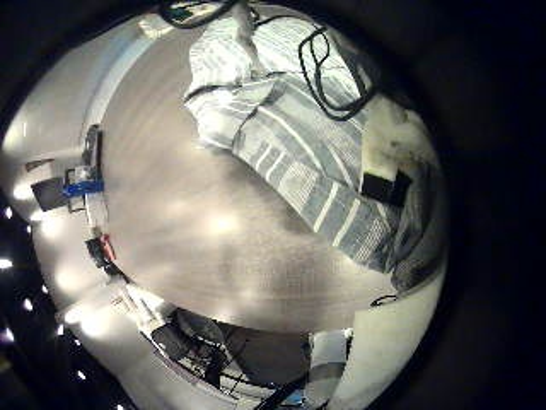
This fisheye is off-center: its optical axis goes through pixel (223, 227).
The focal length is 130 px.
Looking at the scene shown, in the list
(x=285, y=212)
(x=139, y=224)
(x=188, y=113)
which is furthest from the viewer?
(x=139, y=224)

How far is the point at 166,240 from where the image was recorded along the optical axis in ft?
0.96

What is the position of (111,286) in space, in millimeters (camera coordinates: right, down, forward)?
(-3626, 1930, 3092)

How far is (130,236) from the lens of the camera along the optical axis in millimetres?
424

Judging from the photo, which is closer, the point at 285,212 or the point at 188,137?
the point at 285,212

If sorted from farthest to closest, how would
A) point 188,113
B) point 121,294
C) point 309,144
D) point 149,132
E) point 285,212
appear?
1. point 121,294
2. point 149,132
3. point 188,113
4. point 285,212
5. point 309,144

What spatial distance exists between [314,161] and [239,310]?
279 millimetres

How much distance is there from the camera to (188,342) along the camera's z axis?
3.350 feet

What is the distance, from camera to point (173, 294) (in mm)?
363

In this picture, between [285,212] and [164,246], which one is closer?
[285,212]

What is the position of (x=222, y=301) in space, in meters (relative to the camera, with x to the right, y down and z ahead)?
(0.000, 0.160, 0.252)

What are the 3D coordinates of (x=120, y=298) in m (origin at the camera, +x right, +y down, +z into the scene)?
(-3.186, 2.212, 2.963)

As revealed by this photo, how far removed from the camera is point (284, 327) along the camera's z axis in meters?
0.19

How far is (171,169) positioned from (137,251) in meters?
0.36

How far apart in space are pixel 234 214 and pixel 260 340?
80.32 inches

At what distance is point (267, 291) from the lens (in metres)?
0.19

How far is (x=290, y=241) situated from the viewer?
15.5cm

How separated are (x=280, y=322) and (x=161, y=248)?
32.3 centimetres

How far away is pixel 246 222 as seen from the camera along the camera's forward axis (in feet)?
0.59

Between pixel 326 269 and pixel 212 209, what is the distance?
190 millimetres

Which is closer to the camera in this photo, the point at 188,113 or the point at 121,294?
the point at 188,113

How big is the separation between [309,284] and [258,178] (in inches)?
6.54

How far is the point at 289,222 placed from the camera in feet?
0.49
